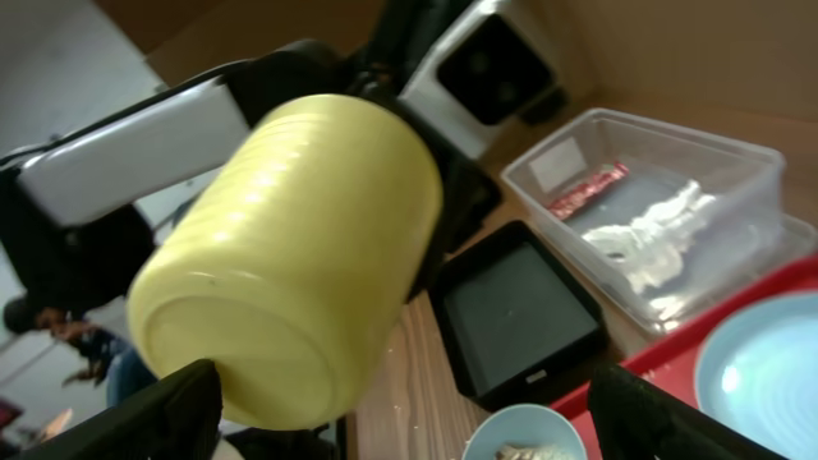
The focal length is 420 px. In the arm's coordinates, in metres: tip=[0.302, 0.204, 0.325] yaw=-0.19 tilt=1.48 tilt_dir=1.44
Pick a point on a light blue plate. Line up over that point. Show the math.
Light blue plate: pixel (527, 426)
Going straight down, the gripper lands at: (404, 381)
Gap right in the image ≈ -0.060 m (measured in the arm's xy plane; from this camera angle, the point appears right of the landing spot)
Gap up in the image ≈ 0.185 m (measured in the arm's xy plane; from this camera angle, the point appears below the landing spot)
Image right, in the arm's axes = (cos(yaw), sin(yaw)) = (cos(-0.19), sin(-0.19)) = (0.982, -0.189)
Image up, in the arm's axes = (-sin(yaw), cos(yaw)) = (0.189, 0.982)
Move = gap right * image right + gap up * image up = -0.060 * (0.982, -0.189) + 0.185 * (0.189, 0.982) = (-0.024, 0.193) m
Goal = tip + move = (0.302, 0.204) + (-0.024, 0.193) = (0.278, 0.397) m
Length of the move = sqrt((-0.024)^2 + 0.193^2) = 0.194 m
Already lined up (within 0.02 m)? 0.194 >= 0.02, so no
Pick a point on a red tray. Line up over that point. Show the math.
Red tray: pixel (662, 363)
Going straight down, the gripper lands at: (404, 381)
Gap right in the image ≈ 0.079 m
Gap up in the image ≈ 0.213 m
Image right, in the arm's axes = (cos(yaw), sin(yaw)) = (cos(-0.19), sin(-0.19)) = (0.982, -0.189)
Image up, in the arm's axes = (-sin(yaw), cos(yaw)) = (0.189, 0.982)
Move = gap right * image right + gap up * image up = 0.079 * (0.982, -0.189) + 0.213 * (0.189, 0.982) = (0.118, 0.194) m
Goal = tip + move = (0.302, 0.204) + (0.118, 0.194) = (0.420, 0.398) m
Length of the move = sqrt(0.118^2 + 0.194^2) = 0.227 m
Already lined up (within 0.02 m)? 0.227 >= 0.02, so no
